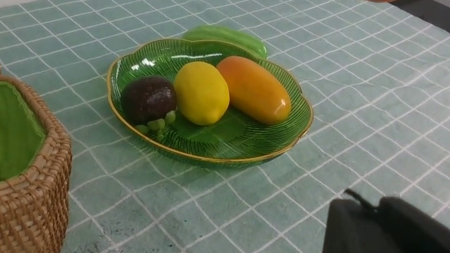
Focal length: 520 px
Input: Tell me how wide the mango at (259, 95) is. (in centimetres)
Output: It's about 5.7 centimetres across.
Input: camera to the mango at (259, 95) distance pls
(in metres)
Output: The mango at (259, 95) sits about 0.599 metres away.
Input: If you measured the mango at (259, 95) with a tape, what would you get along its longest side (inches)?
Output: Best guess, 4.1 inches.
